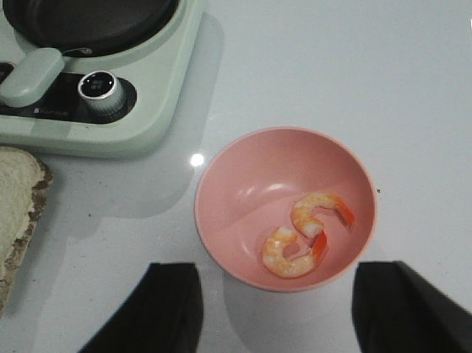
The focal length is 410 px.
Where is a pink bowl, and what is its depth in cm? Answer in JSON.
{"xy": [265, 170], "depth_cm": 35.2}
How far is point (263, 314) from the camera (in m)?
0.325
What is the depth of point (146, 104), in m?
0.354
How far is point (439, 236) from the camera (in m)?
0.351
